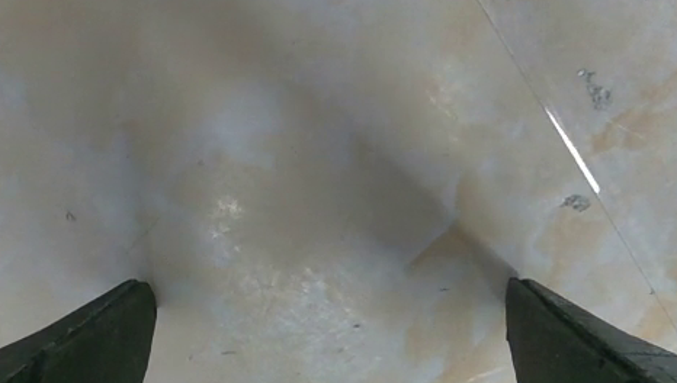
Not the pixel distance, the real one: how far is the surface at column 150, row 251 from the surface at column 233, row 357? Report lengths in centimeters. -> 3.6cm
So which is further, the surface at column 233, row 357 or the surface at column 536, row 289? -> the surface at column 233, row 357
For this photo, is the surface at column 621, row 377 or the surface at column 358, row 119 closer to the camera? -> the surface at column 621, row 377
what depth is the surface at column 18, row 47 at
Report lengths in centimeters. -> 12.9cm
